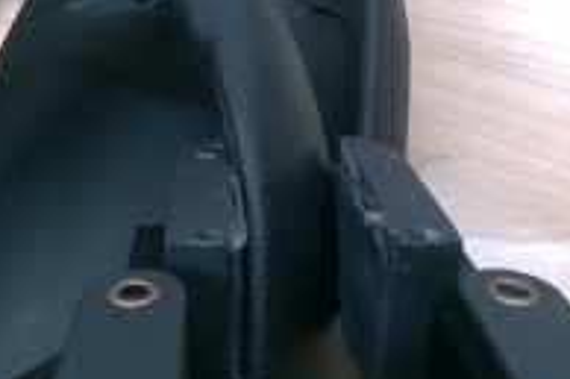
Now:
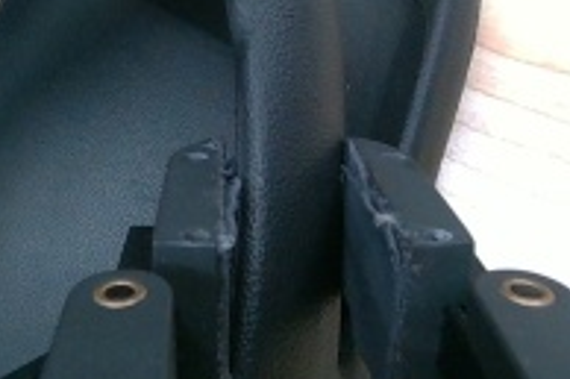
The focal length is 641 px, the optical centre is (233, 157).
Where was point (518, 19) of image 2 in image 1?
hidden
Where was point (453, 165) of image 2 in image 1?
hidden
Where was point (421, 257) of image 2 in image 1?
on the gripper
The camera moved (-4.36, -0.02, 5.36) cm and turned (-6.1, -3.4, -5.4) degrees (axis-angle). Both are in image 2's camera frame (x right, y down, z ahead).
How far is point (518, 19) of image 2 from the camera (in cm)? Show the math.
Same point in image 1: hidden, so can't triangulate
Depth by eye ≈ 15.7 cm
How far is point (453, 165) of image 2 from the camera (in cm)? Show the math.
Same point in image 1: hidden, so can't triangulate
Depth by eye ≈ 14.6 cm
